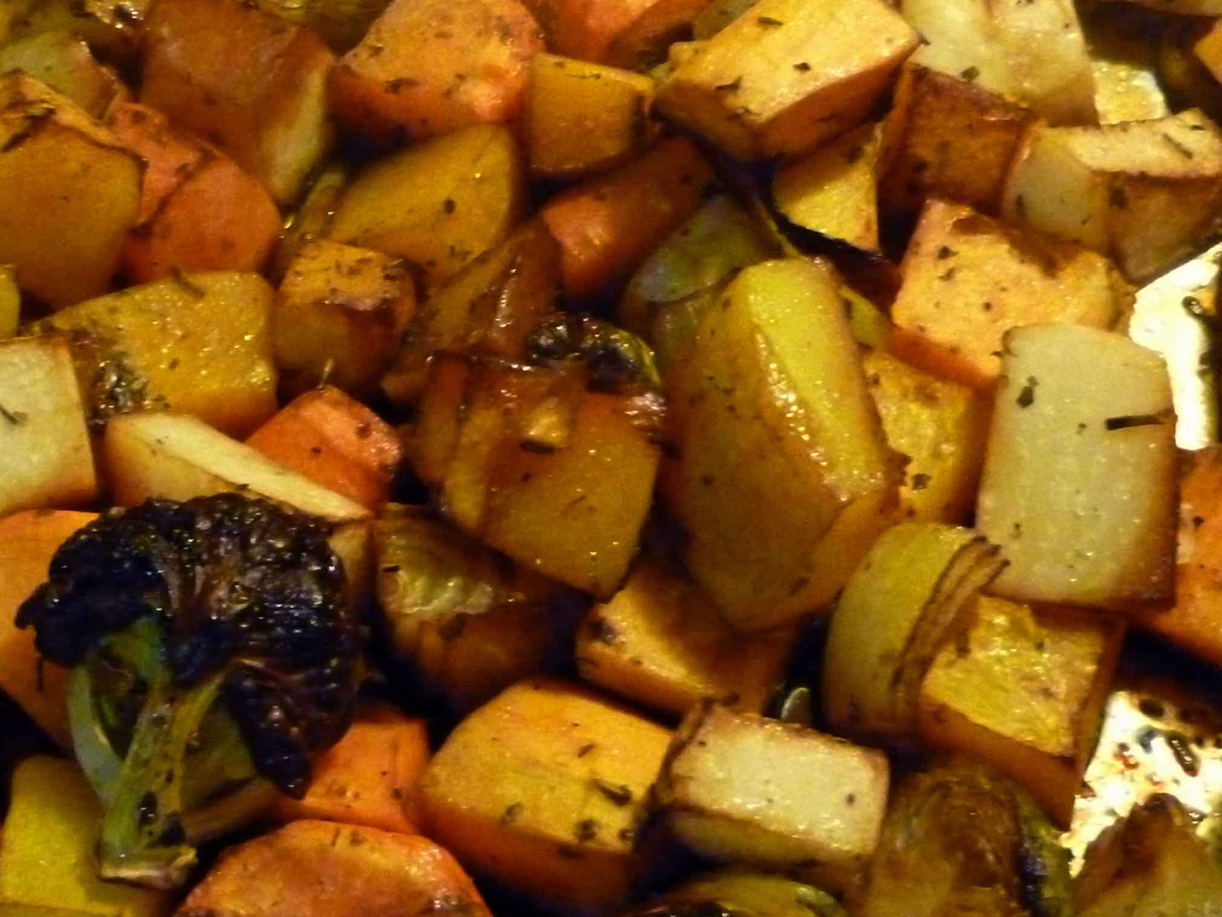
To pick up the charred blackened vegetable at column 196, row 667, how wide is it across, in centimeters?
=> 5 cm
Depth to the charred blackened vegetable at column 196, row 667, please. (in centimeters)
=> 34 cm
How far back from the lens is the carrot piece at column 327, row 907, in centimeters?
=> 35 cm
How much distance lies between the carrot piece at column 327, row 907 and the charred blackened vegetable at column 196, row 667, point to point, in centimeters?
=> 4 cm
